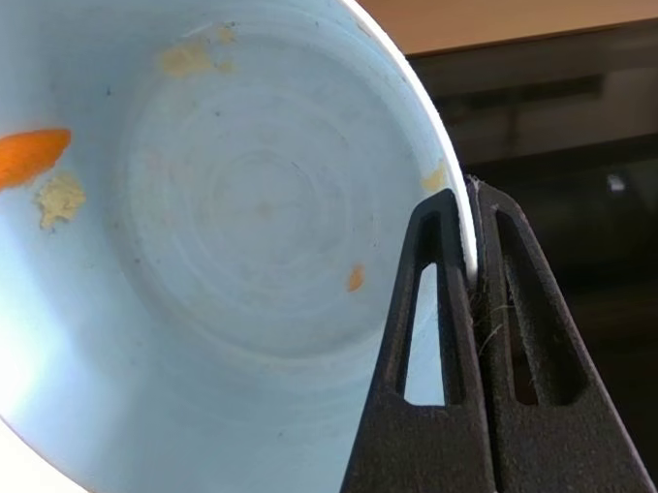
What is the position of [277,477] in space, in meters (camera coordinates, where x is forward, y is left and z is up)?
(0.159, 0.012, -0.057)

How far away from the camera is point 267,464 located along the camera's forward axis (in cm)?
16.2

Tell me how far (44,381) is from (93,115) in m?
0.069

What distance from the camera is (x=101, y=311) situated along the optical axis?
181 mm

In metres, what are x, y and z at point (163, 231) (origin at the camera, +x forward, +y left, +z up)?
(0.185, 0.046, 0.004)

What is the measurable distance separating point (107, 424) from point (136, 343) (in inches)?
0.91

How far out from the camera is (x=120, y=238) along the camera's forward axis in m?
0.185

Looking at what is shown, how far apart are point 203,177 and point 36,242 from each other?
0.045 meters

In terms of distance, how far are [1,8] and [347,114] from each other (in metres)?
0.078

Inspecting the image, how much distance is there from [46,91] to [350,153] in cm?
7.5

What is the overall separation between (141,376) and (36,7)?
0.309 feet

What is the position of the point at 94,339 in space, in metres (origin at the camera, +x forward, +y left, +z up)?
(0.177, 0.061, -0.025)

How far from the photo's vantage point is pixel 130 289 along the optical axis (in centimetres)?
18.6

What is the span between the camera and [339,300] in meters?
0.174

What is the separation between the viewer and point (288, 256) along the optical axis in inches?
6.97

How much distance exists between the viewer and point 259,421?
0.563 feet

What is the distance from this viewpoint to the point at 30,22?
148 mm

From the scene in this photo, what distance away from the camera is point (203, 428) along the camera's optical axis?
0.563 feet
